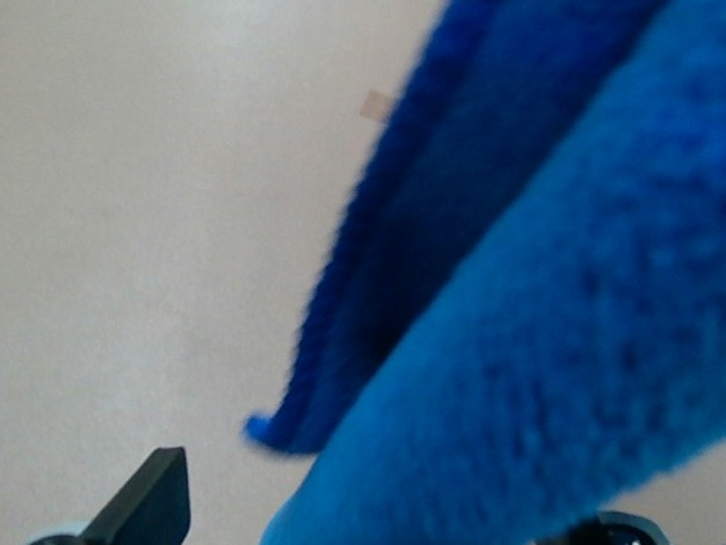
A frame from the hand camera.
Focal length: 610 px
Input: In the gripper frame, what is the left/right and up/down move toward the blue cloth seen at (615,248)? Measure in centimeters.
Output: right by 3.7 cm; up by 6.8 cm
